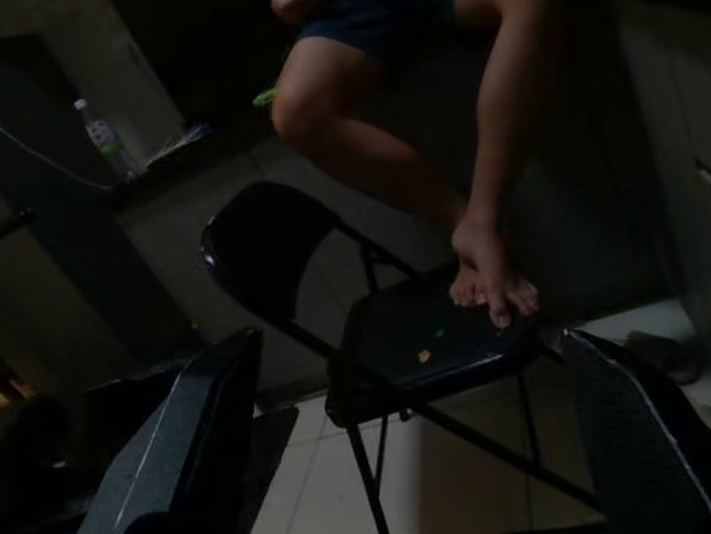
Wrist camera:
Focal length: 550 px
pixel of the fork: Not found
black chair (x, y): (x=438, y=342)
